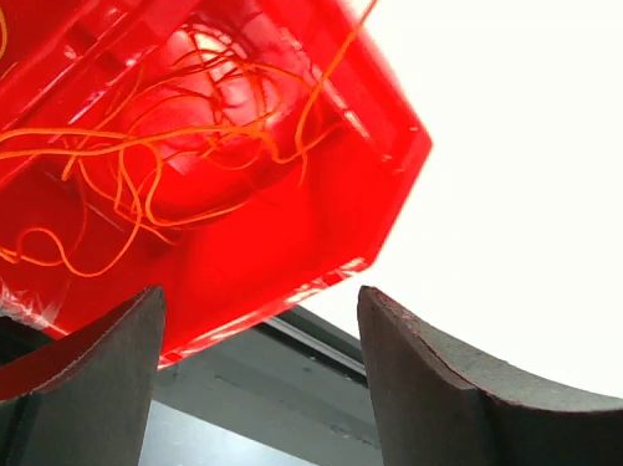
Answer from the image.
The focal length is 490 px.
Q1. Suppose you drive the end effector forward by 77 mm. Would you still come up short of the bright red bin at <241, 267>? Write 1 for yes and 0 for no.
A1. 0

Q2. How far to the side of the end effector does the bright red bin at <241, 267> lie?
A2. 9 mm to the left

